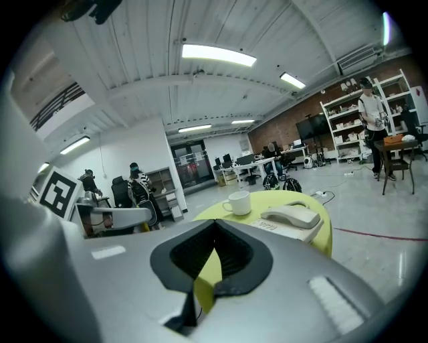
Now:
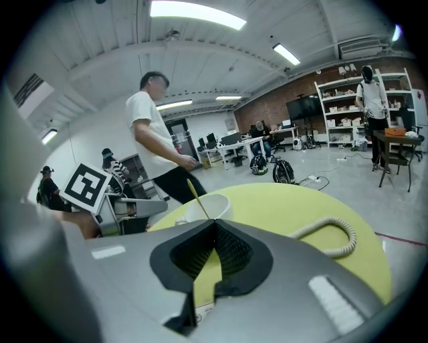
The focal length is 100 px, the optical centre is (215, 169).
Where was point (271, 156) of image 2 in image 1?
[283, 175]
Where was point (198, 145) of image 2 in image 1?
[214, 163]
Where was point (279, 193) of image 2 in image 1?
[275, 195]
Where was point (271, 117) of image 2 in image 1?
[282, 138]
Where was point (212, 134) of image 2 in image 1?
[228, 154]
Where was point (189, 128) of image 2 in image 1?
[206, 148]
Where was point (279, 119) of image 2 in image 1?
[290, 139]
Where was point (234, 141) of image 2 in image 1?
[248, 161]
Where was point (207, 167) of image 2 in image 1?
[222, 185]
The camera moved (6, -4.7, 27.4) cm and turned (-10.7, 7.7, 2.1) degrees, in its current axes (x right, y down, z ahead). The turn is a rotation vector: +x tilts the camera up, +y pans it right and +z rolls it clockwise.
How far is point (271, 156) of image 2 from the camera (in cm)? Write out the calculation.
Same point in image 1: (283, 175)
Lens distortion: too large to triangulate
Estimated depth ~ 260.4 cm
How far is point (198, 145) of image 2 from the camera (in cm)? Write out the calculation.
Same point in image 1: (214, 163)
Lens distortion: small
With the camera's turn undone = (214, 163) rotated by (10.7, -7.7, -2.1) degrees = (200, 144)
Parallax in x = 200 - 198 = 2 px, too small to triangulate
Estimated depth ~ 474.1 cm
